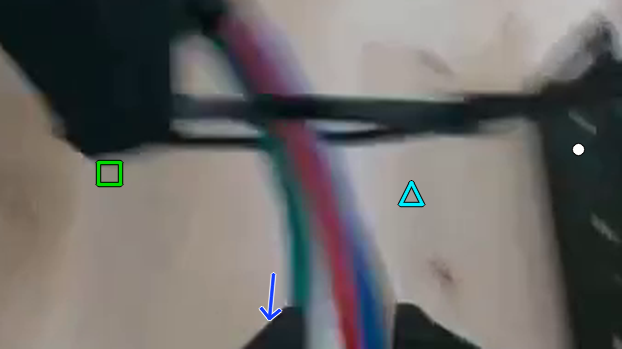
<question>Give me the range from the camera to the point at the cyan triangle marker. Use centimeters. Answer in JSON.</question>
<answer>{"value_cm": 22.7}</answer>
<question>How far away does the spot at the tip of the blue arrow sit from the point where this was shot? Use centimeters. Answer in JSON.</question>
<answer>{"value_cm": 19.0}</answer>
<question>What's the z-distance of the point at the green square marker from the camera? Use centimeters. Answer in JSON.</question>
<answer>{"value_cm": 19.7}</answer>
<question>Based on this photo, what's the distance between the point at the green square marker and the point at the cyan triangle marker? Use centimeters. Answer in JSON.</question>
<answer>{"value_cm": 10.9}</answer>
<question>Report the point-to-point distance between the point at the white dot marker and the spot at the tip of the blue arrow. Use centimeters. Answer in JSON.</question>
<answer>{"value_cm": 13.4}</answer>
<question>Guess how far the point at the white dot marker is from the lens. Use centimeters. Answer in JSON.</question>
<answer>{"value_cm": 23.0}</answer>
